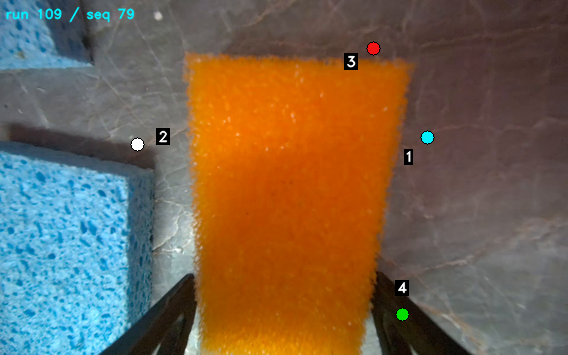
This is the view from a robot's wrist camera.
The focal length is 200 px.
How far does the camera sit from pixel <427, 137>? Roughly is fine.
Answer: approximately 0.08 meters
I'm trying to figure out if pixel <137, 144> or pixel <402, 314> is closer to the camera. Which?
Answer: pixel <402, 314>
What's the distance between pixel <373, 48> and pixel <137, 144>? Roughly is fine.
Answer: approximately 0.11 meters
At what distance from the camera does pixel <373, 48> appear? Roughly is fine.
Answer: approximately 0.08 meters
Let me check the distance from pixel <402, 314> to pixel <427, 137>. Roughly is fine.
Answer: approximately 0.06 meters
